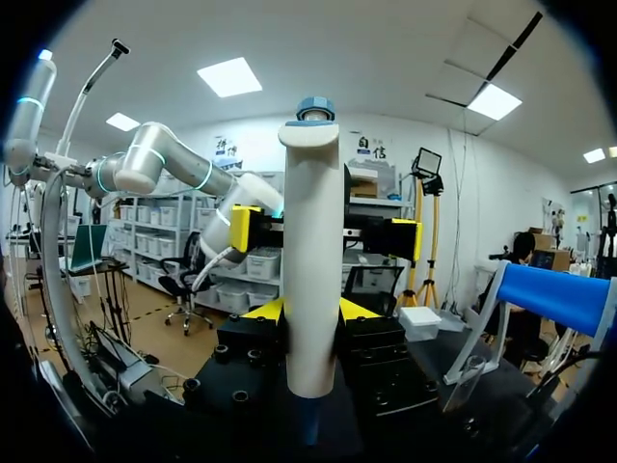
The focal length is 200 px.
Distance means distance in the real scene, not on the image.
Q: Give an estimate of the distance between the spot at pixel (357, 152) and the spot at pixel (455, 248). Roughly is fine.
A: approx. 1.8 m
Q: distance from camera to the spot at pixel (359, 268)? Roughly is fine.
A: approx. 1.3 m
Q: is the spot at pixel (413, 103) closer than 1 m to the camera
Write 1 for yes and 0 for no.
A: 0
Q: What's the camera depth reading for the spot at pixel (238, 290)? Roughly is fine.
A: approx. 2.0 m
